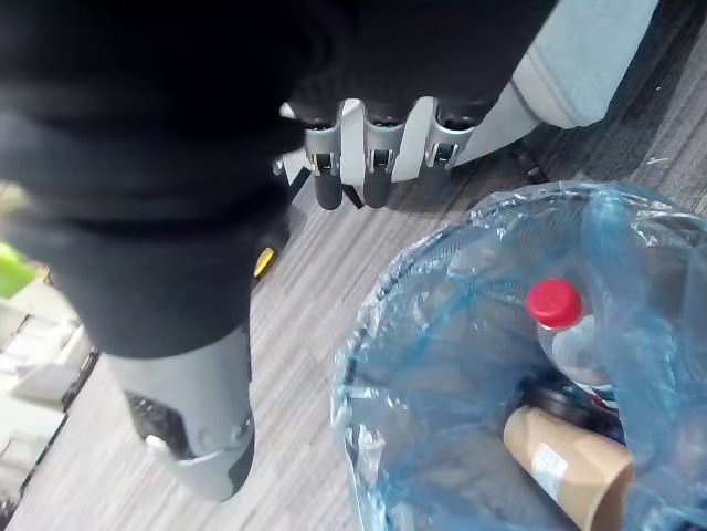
- Which is closer to the camera if you compare the spot at pixel x=167, y=506 and the spot at pixel x=582, y=23?
(A) the spot at pixel x=582, y=23 (B) the spot at pixel x=167, y=506
- A
- How far off is the spot at pixel x=394, y=303 from whoever took this picture?
(A) 24.5 centimeters (B) 11.7 centimeters (C) 16.9 centimeters
- A
- closest to cam between the spot at pixel x=372, y=514 and the spot at pixel x=156, y=295?
(A) the spot at pixel x=372, y=514 (B) the spot at pixel x=156, y=295
- B
- Tell me the distance from the viewpoint to the spot at pixel x=365, y=242.
(A) 87.7 centimeters (B) 48.7 centimeters (C) 27.1 centimeters
- A
